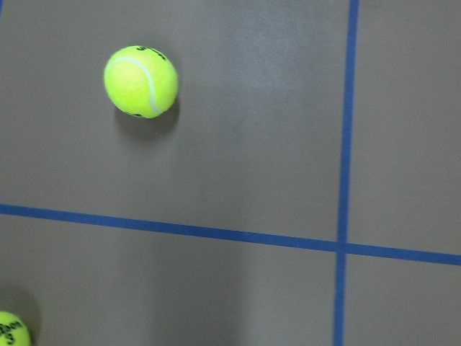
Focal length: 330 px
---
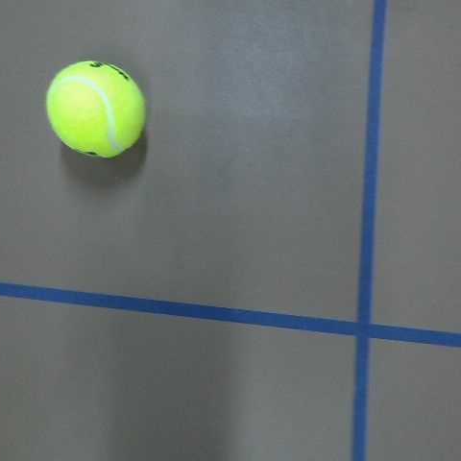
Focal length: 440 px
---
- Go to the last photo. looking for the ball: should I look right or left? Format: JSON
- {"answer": "left"}
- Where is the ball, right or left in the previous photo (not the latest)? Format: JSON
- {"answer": "left"}
